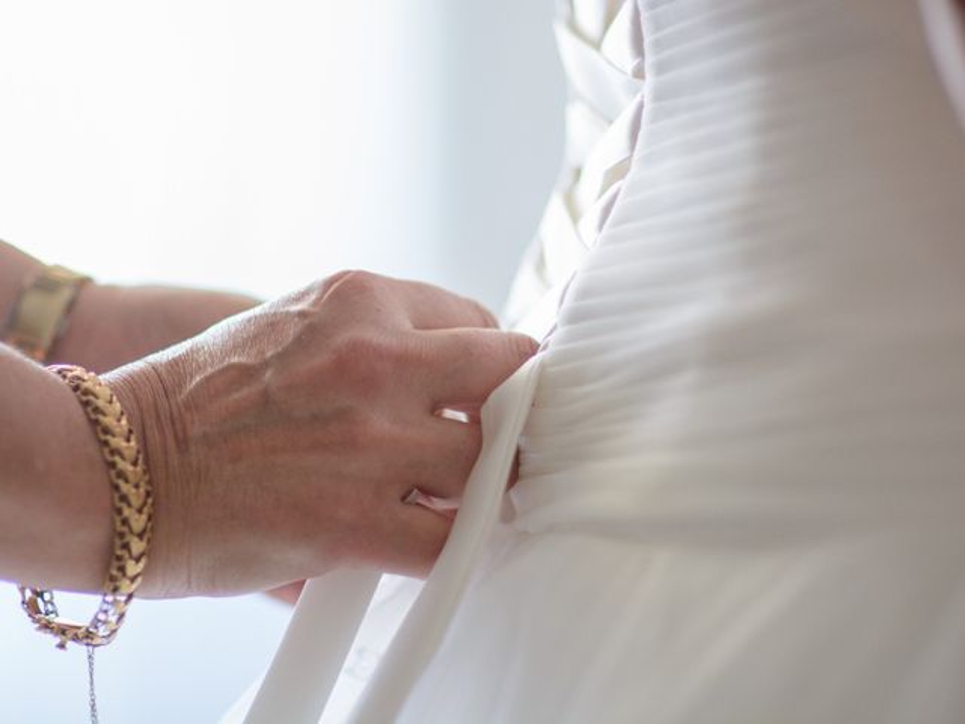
Operator: Roughly how long would you say the braided bracelet is? (in centimetres)
Robot: 6.6 centimeters.
Operator: how far away is the braided bracelet from the camera in this shot
(in centimetres)
Robot: 47.8 centimeters.
